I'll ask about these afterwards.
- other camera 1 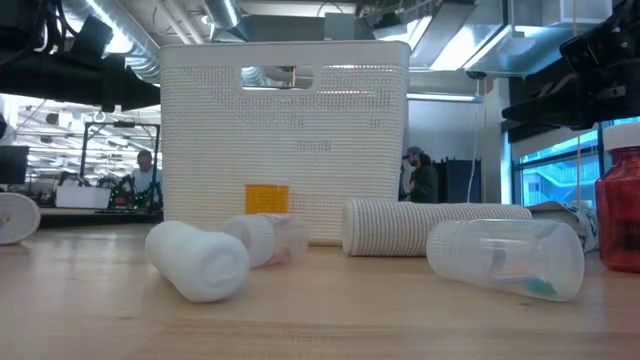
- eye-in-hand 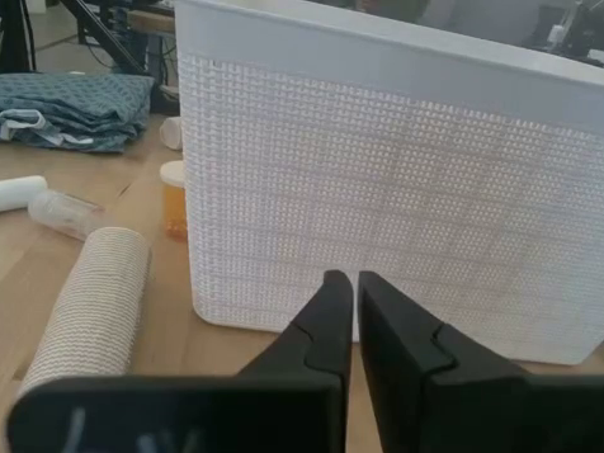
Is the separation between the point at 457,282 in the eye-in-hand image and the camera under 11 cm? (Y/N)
N

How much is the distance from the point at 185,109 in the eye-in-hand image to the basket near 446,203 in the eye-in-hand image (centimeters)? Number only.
14.6

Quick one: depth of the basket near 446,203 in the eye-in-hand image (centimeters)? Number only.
22.8

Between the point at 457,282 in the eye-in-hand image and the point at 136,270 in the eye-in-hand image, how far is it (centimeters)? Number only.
21.6

